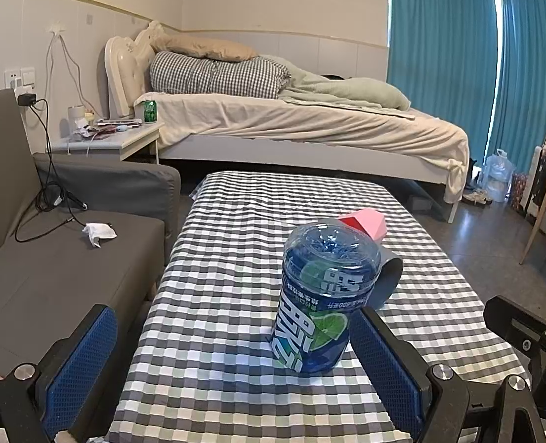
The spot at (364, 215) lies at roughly 15 inches from the camera.
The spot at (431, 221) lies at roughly 69 inches from the camera.
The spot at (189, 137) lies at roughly 60 inches from the camera.
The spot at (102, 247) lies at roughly 27 inches from the camera.
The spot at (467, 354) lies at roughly 10 inches from the camera.
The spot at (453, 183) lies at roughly 63 inches from the camera.
